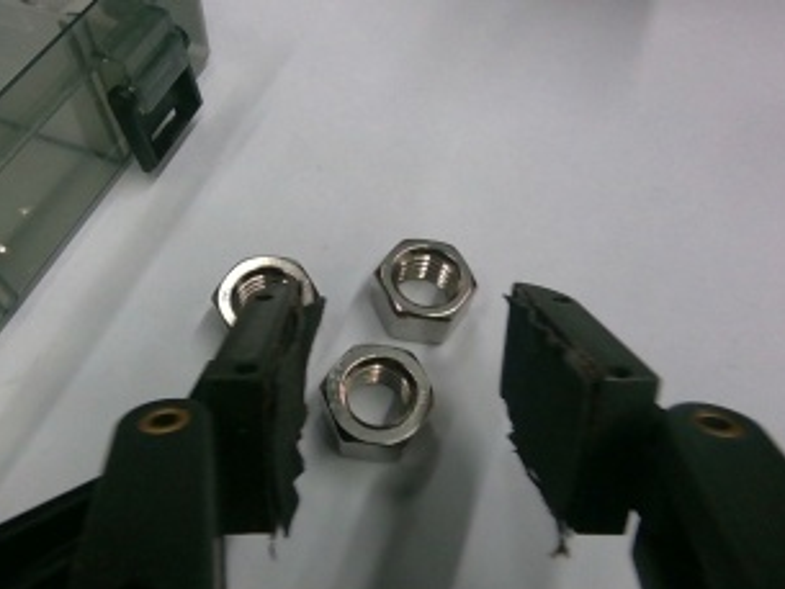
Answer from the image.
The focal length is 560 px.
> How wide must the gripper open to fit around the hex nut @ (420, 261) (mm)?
24 millimeters
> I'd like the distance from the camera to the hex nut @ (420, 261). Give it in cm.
13.0 centimeters
